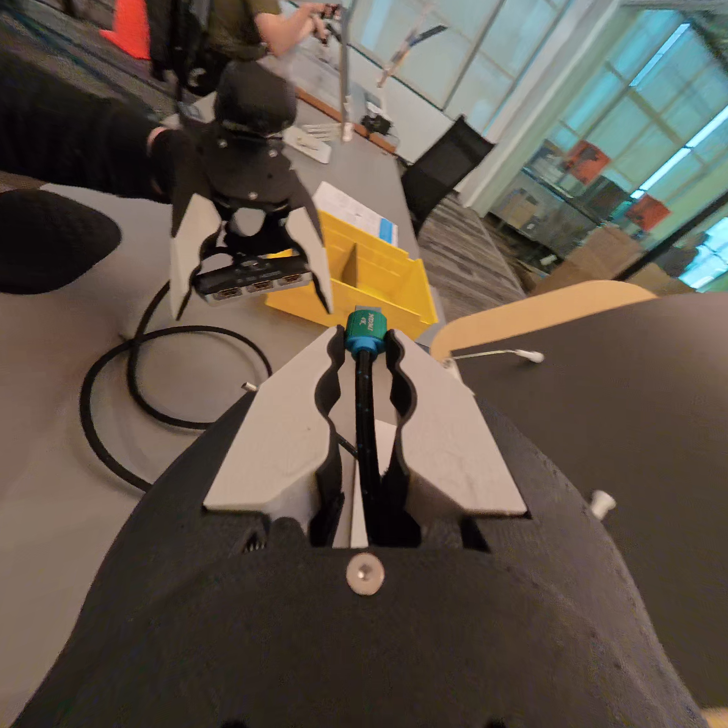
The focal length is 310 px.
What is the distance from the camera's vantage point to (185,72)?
1.669 m

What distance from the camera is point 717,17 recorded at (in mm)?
3077

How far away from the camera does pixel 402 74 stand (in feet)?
13.099

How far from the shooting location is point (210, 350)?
40.9cm

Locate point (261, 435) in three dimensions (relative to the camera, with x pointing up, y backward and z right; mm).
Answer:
(-19, -79, -27)

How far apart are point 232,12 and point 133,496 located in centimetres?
238.1

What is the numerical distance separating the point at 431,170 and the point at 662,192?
16.381 ft

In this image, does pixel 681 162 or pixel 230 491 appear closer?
pixel 230 491

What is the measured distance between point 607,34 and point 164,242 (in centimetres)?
560.6

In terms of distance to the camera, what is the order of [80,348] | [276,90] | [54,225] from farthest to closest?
[54,225]
[80,348]
[276,90]

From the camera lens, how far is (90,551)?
24.7 centimetres

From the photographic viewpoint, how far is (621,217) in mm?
4375

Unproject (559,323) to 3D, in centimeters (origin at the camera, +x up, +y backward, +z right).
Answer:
(4.4, -33.3, 21.2)

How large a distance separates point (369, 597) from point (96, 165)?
17.21 inches

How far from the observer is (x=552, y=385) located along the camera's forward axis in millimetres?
295

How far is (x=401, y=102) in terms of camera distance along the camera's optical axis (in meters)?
4.178

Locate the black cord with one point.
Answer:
(364, 327)

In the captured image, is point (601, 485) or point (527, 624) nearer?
point (527, 624)
